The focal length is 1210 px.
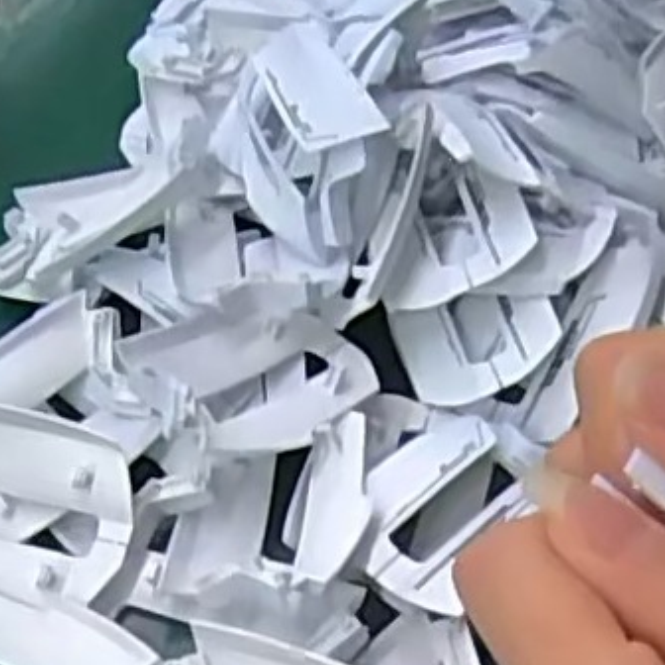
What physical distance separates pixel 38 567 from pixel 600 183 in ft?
0.74

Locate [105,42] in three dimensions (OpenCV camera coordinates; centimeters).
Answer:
(-10.6, -13.6, 56.4)

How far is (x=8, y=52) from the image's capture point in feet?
1.81

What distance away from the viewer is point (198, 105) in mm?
477

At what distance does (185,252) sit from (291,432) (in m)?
0.08

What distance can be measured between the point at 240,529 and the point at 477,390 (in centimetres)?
9.0

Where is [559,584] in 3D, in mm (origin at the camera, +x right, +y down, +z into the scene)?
(38, 42, 206)

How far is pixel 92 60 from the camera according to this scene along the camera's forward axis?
1.846 feet

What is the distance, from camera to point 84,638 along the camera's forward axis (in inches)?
13.09

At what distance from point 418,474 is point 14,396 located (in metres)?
0.13

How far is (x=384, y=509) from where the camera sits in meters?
0.35

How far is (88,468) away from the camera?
0.35 metres

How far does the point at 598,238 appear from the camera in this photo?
400 millimetres

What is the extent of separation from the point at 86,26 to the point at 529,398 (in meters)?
0.29

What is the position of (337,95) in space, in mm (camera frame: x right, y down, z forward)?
(1, -76, 395)

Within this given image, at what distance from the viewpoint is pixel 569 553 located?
0.21 meters

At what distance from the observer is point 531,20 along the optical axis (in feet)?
1.47
